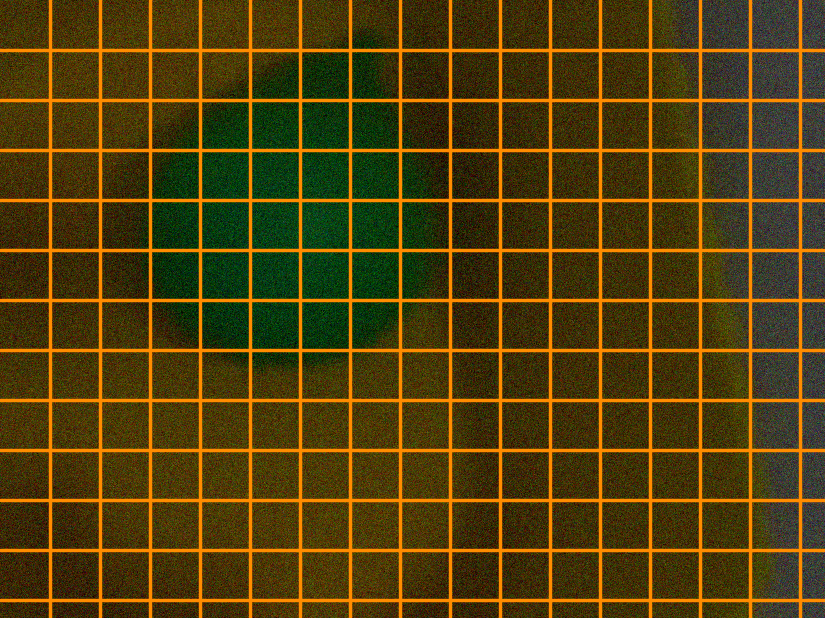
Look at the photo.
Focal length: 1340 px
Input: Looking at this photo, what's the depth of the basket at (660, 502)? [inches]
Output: 10.4
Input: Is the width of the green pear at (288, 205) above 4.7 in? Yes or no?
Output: no
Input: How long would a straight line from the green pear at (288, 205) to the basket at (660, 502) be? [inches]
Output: 3.9
